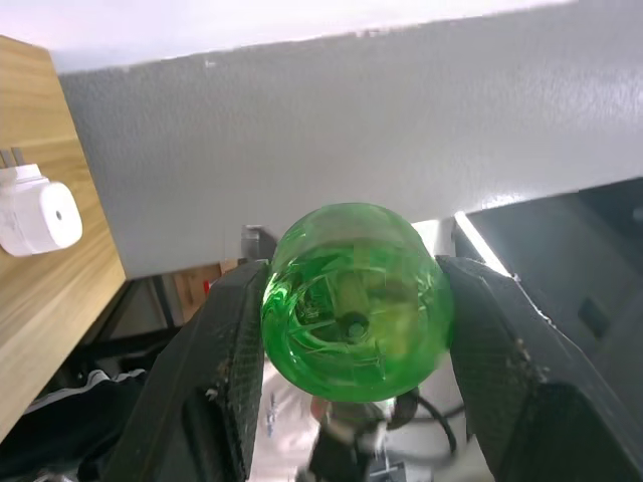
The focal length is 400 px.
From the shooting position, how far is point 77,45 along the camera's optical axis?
45.3 cm

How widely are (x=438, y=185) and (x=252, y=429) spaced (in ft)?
2.700

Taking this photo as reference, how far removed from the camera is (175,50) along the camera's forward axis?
57.3 cm

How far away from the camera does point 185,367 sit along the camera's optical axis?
0.205ft

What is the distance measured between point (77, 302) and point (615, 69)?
1006mm

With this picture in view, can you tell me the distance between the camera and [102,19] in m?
0.372

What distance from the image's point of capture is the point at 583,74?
769 millimetres

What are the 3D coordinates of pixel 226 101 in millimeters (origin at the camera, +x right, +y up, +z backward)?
(-153, 227, -663)

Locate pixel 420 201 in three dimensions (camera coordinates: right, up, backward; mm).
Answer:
(221, 78, -852)

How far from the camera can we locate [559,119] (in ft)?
2.647

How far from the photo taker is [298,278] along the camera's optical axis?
82 mm

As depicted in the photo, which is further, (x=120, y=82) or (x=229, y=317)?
(x=120, y=82)

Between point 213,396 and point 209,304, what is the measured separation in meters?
0.020

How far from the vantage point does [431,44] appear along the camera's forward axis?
0.688 meters

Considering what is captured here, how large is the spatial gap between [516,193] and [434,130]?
276 millimetres

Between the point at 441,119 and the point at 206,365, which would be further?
the point at 441,119

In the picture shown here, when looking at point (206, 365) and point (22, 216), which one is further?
point (22, 216)

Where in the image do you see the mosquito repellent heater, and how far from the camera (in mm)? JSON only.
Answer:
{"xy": [35, 213], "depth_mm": 318}
